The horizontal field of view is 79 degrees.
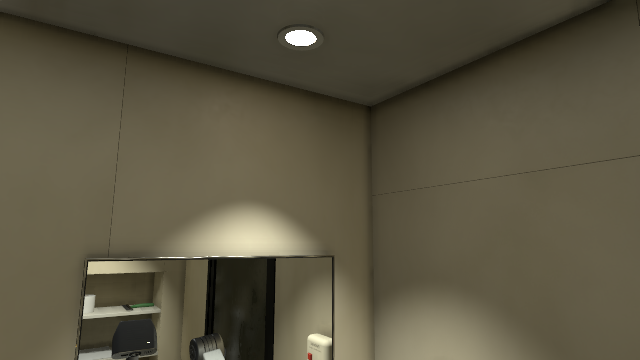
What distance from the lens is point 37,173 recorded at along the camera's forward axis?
0.66 m

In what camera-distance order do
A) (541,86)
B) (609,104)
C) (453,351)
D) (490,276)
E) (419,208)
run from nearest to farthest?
(609,104) → (541,86) → (490,276) → (453,351) → (419,208)

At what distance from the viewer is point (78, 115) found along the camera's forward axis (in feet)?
2.33

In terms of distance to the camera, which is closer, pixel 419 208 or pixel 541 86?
pixel 541 86

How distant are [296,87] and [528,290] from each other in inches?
26.74

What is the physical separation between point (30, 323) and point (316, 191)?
0.61 m

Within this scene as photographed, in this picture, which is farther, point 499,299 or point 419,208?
point 419,208

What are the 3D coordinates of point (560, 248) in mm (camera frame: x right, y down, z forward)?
(408, 116, 653)

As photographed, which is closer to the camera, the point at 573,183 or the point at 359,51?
the point at 573,183

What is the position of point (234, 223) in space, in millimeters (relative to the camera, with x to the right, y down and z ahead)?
(-187, 95, 844)

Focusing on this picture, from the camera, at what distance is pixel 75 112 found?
2.318ft

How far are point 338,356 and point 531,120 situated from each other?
684 millimetres

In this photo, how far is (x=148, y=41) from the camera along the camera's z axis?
76.2 centimetres

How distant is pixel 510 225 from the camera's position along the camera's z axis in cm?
73.1

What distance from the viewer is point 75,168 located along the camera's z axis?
27.36 inches

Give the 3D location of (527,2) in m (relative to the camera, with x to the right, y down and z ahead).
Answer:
(0.340, -0.291, 0.632)

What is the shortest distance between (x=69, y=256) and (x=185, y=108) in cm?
35.5

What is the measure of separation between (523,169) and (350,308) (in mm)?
530

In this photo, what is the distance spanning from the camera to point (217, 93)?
0.86 meters

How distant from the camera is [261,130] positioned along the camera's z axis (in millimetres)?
911

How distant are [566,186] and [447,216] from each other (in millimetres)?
251

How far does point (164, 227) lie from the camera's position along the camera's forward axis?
764mm

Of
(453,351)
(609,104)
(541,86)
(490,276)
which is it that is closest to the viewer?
(609,104)
